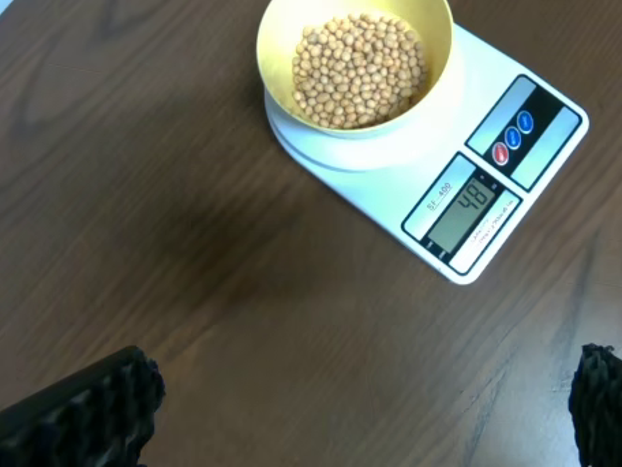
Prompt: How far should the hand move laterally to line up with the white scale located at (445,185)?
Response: Right 0.053 metres

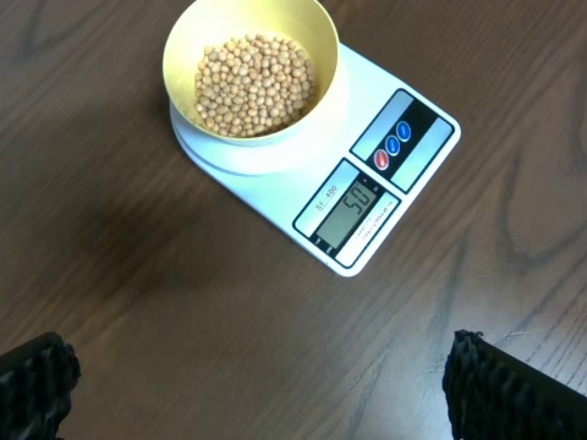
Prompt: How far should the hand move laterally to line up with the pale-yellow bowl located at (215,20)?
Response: Left 0.035 metres

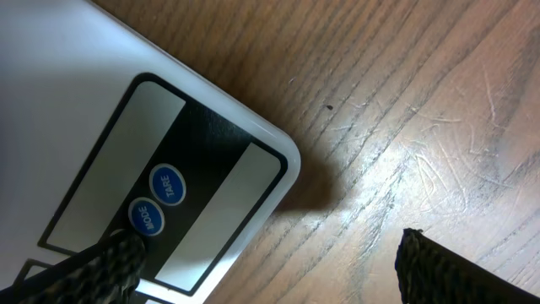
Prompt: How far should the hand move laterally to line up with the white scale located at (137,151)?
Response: Left 0.040 metres

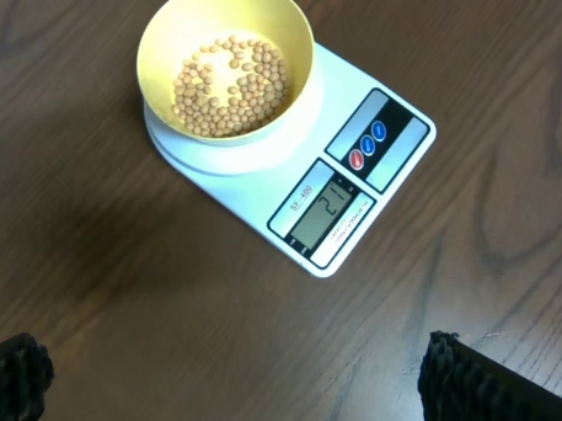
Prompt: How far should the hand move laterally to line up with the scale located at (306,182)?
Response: Right 0.053 metres

